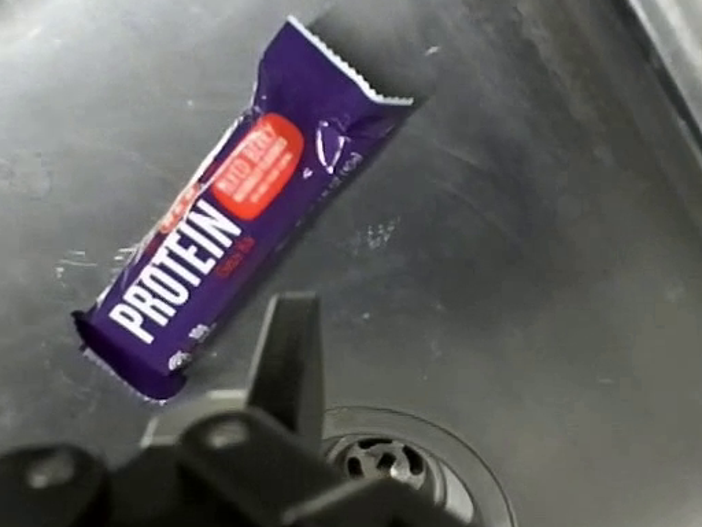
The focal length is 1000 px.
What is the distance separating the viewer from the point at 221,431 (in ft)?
0.375

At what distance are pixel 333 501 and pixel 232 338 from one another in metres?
0.282

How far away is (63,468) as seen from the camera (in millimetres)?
109

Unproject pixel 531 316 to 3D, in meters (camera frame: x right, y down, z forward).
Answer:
(0.064, 0.019, 0.354)

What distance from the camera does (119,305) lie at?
35.4 centimetres

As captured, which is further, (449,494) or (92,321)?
(449,494)

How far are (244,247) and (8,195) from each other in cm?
9.0

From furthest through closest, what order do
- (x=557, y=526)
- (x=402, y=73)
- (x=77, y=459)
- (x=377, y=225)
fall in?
(x=557, y=526) > (x=377, y=225) > (x=402, y=73) > (x=77, y=459)

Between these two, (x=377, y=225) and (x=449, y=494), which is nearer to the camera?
(x=377, y=225)

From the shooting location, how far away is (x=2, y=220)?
1.203ft

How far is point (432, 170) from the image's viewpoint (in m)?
0.339

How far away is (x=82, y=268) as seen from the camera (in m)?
0.371

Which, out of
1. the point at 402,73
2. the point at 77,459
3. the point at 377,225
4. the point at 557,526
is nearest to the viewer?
the point at 77,459

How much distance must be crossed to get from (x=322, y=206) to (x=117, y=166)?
0.074 meters

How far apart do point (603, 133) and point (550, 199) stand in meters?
0.029

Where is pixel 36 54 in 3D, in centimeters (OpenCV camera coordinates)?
(-10.6, -7.1, 34.1)

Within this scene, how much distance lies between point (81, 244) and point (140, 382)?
54mm

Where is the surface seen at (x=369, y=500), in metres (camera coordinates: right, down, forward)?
(0.002, 0.022, 0.095)

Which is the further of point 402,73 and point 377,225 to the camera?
point 377,225

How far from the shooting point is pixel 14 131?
1.157 feet

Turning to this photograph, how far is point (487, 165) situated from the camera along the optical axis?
1.100 feet

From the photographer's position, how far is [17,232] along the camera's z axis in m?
0.368

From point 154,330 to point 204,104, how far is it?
0.266ft
